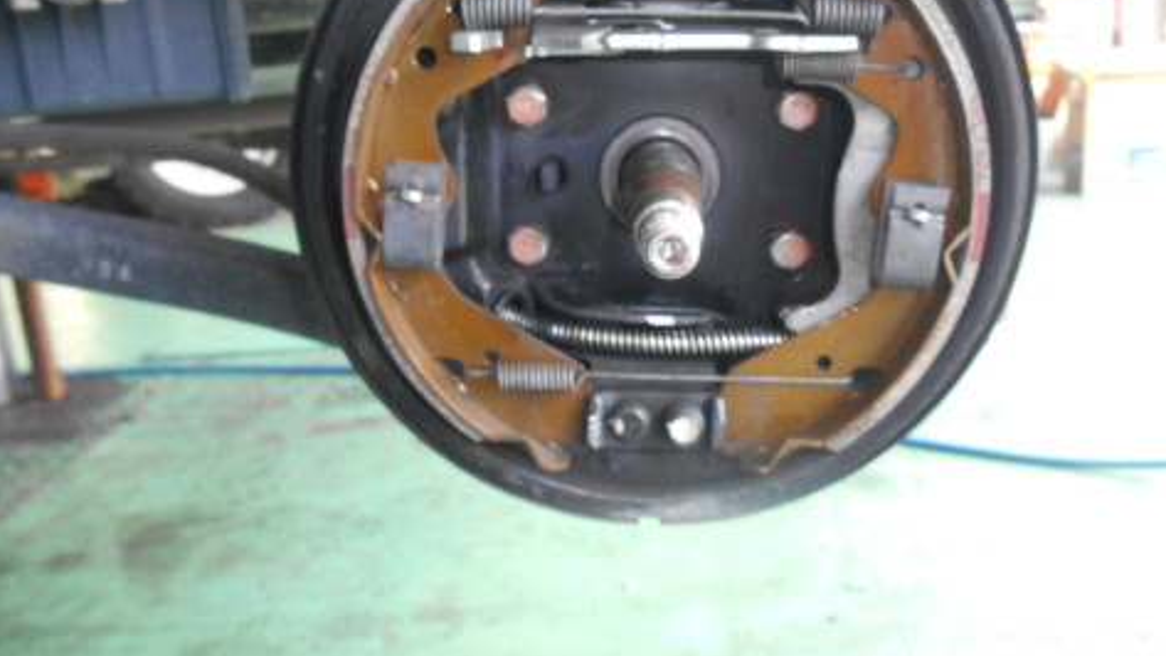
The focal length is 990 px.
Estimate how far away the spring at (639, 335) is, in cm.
32.0
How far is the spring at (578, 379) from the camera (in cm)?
30.7
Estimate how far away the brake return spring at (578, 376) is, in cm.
30.7
